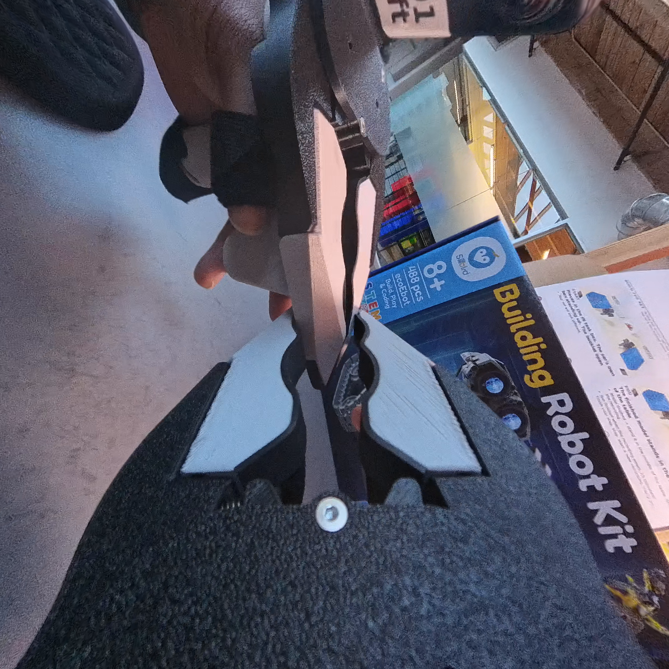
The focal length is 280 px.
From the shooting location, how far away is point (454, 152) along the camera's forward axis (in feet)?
14.610

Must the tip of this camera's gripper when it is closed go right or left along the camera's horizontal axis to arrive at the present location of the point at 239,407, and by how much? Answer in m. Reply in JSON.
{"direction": "left", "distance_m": 0.026}

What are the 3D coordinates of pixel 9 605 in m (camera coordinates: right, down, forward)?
(-0.107, 0.090, 0.093)

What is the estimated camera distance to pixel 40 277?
0.420 ft

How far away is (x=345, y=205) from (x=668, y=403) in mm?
450

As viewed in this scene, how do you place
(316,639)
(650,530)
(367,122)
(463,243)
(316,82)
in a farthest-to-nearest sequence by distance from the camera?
(463,243), (650,530), (367,122), (316,82), (316,639)

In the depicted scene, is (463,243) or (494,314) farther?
(463,243)

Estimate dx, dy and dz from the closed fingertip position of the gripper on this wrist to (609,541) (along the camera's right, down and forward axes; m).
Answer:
(0.181, 0.151, 0.032)

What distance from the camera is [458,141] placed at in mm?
4464

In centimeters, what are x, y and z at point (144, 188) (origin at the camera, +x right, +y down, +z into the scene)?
(-13.2, -10.1, 19.4)

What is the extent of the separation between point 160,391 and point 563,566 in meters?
0.177

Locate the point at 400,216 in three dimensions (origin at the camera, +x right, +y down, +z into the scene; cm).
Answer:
(114.7, -205.4, 487.4)

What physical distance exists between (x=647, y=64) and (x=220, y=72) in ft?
17.264

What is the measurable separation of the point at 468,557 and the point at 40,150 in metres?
0.241

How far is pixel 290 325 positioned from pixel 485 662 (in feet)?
0.321

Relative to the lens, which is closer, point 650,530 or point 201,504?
point 201,504

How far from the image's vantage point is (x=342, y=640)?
0.127 feet

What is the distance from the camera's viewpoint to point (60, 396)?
121mm

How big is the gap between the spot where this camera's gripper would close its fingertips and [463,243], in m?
0.188

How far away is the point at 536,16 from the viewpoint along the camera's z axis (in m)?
0.098

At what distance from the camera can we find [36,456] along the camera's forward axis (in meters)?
0.109

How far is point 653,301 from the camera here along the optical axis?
1.233 ft

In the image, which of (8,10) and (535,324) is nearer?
(8,10)

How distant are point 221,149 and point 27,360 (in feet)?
0.382

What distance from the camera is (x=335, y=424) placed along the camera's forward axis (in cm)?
29.6

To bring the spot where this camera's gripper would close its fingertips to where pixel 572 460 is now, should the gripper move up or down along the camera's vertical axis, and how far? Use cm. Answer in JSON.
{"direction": "down", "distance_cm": 10.5}

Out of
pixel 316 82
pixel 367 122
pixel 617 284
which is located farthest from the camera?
pixel 617 284
